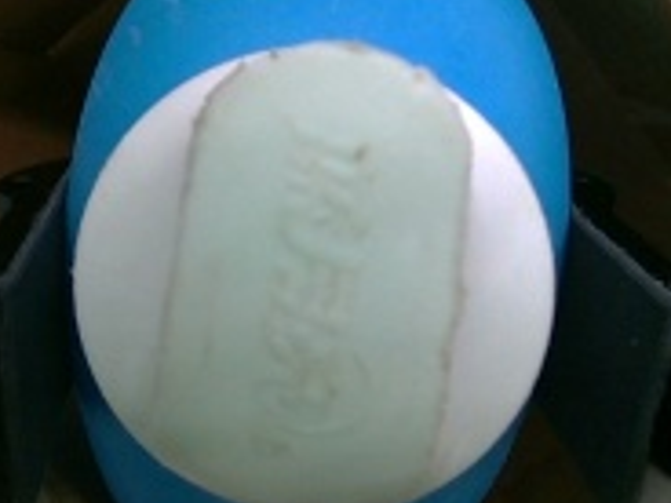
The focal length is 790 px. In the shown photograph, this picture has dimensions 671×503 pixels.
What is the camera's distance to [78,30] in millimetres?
223

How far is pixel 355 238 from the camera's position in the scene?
6.9 cm

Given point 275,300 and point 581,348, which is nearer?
point 275,300

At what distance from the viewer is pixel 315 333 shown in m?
0.070

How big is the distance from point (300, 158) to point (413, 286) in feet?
0.049

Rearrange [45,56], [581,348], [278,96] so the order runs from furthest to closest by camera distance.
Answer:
[45,56], [581,348], [278,96]

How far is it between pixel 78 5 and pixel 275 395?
6.51 inches

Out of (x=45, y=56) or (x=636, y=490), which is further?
(x=45, y=56)

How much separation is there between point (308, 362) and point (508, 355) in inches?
0.70

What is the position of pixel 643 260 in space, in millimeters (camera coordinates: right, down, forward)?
(30, 1, 85)

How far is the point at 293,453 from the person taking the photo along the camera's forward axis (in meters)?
0.073

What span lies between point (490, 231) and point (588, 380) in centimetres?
2.9

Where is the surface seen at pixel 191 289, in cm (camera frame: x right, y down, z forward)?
(-1.3, 0.3, 6.9)

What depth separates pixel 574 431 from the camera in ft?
0.307

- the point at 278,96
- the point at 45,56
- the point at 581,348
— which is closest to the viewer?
the point at 278,96

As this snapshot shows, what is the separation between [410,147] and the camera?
0.221 feet

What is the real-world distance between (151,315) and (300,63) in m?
0.026

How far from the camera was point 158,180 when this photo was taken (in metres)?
0.067

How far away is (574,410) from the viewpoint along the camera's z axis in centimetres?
9.3

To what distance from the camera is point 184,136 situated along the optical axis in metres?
0.067

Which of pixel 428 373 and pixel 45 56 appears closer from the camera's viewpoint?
pixel 428 373

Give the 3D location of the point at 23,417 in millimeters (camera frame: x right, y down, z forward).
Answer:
(-31, 17, 76)
